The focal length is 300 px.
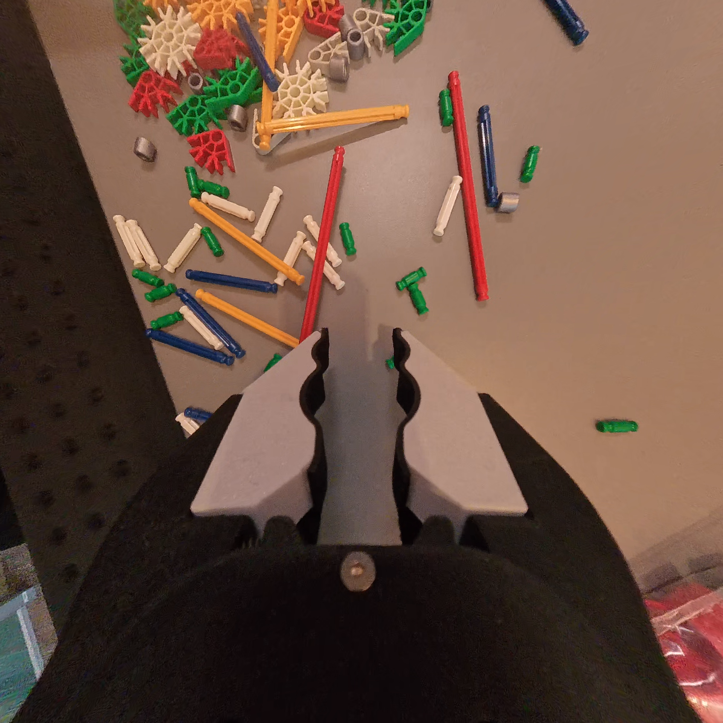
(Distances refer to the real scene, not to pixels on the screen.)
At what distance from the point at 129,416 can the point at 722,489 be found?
32.3 centimetres

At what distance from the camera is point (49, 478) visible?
0.550ft

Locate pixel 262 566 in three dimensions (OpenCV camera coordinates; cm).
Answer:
(-1.6, 3.4, 5.0)

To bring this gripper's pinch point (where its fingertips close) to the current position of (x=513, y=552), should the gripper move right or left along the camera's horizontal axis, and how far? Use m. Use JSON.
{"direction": "right", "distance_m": 0.027}

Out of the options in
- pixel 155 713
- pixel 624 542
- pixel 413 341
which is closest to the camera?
pixel 155 713

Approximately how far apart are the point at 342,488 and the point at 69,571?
15.4 cm

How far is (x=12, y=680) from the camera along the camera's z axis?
1222mm

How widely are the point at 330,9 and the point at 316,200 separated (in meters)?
0.111

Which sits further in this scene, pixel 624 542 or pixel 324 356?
pixel 624 542

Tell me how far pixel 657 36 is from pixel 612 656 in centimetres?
28.6

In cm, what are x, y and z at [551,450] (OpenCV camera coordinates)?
(10.6, 5.0, 17.0)

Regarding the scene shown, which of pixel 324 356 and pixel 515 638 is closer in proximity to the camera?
pixel 515 638

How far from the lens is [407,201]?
178 mm

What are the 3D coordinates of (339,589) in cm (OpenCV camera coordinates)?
(-0.3, 3.5, 4.7)

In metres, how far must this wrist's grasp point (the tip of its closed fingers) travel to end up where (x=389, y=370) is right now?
0.036

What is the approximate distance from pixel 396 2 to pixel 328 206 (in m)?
0.127

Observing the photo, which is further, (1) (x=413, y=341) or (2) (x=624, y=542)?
(2) (x=624, y=542)

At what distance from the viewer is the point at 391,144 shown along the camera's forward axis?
179 mm

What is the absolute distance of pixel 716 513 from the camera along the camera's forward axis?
0.162m

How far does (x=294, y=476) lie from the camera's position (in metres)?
0.068

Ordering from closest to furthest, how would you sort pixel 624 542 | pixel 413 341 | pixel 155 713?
pixel 155 713
pixel 413 341
pixel 624 542

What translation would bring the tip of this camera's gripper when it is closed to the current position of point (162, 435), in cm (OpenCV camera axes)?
(-11.4, 5.7, 2.1)

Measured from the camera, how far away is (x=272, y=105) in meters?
0.178

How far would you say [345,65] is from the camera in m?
0.175

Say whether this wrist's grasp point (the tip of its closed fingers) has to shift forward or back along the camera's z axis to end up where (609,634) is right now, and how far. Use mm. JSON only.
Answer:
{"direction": "back", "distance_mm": 106}

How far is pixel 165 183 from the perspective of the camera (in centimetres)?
18.8

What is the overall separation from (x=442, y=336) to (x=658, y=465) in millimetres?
136
